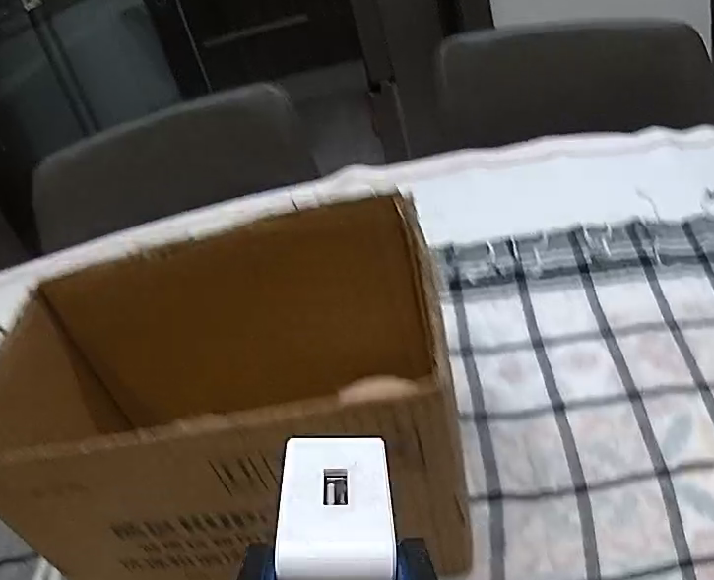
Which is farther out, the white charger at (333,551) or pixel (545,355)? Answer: pixel (545,355)
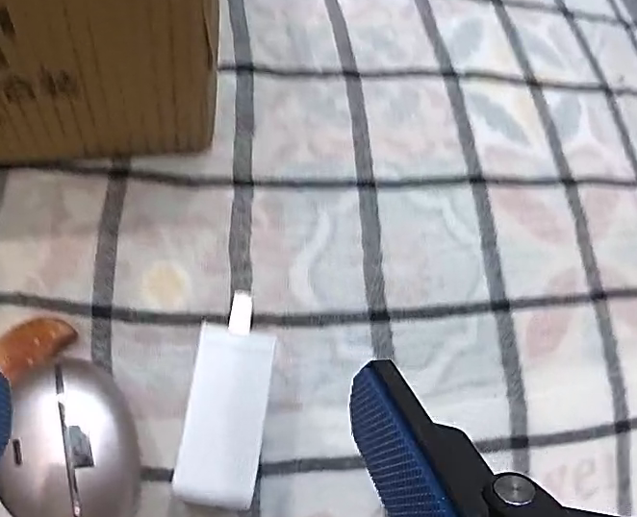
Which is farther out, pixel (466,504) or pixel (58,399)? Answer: pixel (58,399)
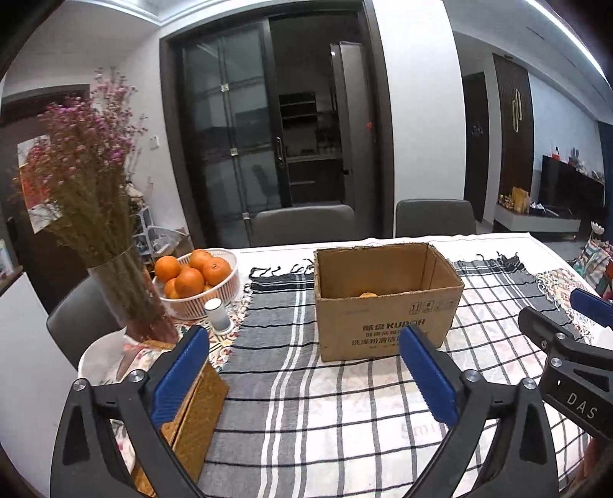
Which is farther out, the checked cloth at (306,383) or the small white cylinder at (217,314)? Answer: small white cylinder
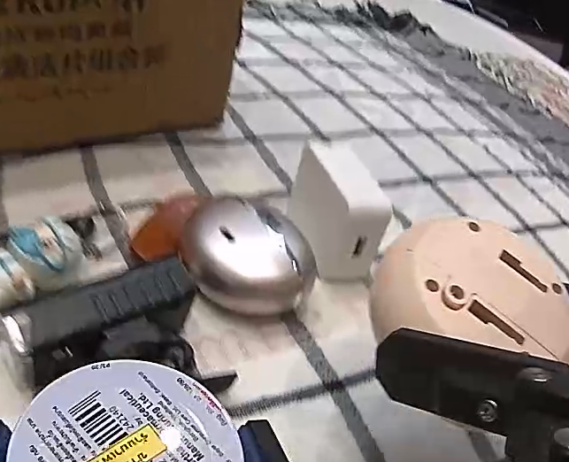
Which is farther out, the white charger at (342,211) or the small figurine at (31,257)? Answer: white charger
